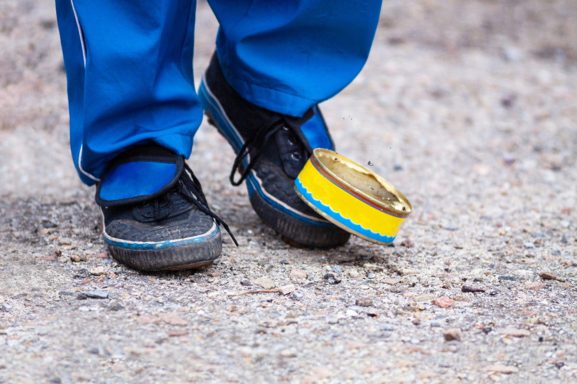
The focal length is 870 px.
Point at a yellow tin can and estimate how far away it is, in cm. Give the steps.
Location: (352, 196)
Opposite edges: (305, 167), (400, 225)
Span in pixels = √((400 − 305)² + (225 − 167)²) = 111 px
Actual span ≈ 9.7 cm
Distance from the camera = focal length × actual span / span in pixels = 870 × 9.7 / 111 = 76.0 cm
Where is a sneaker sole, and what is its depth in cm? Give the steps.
Location: (268, 202)
Opposite edges: (198, 88), (318, 247)
Span in pixels = √((318 − 198)² + (247 − 88)²) = 199 px
Actual span ≈ 18.2 cm
Distance from the camera = focal length × actual span / span in pixels = 870 × 18.2 / 199 = 79.6 cm
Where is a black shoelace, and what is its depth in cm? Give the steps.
Location: (192, 196)
Opposite edges: (169, 191), (237, 242)
Span in pixels = √((237 − 169)² + (242 − 191)²) = 85 px
Actual span ≈ 7.4 cm
Distance from the camera = focal length × actual span / span in pixels = 870 × 7.4 / 85 = 75.7 cm
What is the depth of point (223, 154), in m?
1.060
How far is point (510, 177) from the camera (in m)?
1.048
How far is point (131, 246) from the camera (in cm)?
71.5
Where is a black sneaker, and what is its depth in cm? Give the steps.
Location: (271, 158)
Opposite edges: (210, 61), (325, 246)
Span in pixels = √((325 − 210)² + (246 − 61)²) = 218 px
Actual span ≈ 20.2 cm
Distance from the camera = focal length × actual span / span in pixels = 870 × 20.2 / 218 = 80.6 cm
